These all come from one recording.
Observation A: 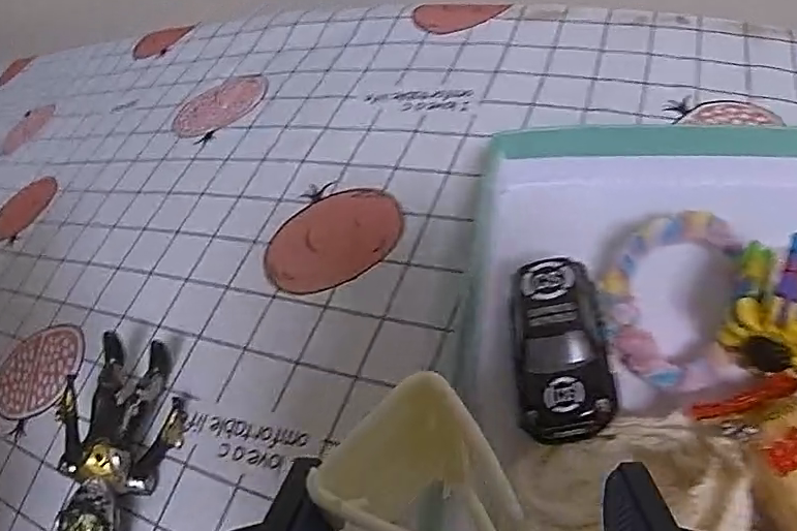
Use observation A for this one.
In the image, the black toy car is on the right.
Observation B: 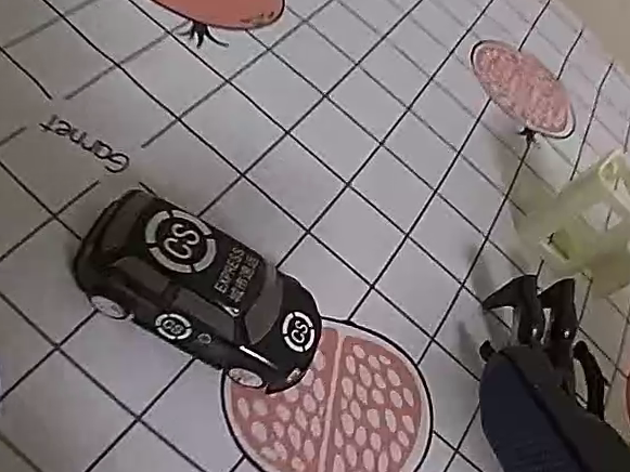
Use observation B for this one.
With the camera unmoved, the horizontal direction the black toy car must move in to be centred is right.
